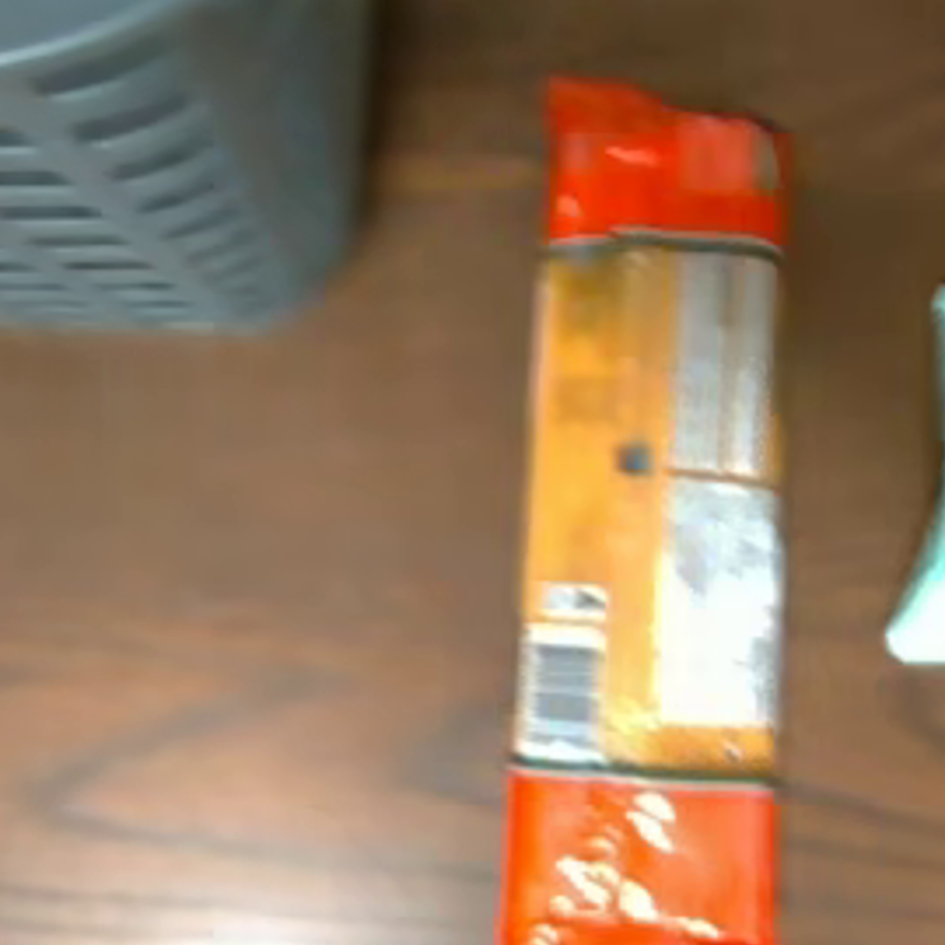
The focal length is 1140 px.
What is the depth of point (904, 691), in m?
0.396
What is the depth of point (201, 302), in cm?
36.0
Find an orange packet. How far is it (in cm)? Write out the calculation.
Pixel: (642, 806)
Opposite edges: (526, 522), (778, 527)
Span in pixels = √((778 - 526)² + (527 - 522)²) = 252 px
True span ≈ 8.4 cm
Distance = focal length · true span / span in pixels = 1140 · 8.4 / 252 = 38.0 cm
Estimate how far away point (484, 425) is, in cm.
41.9
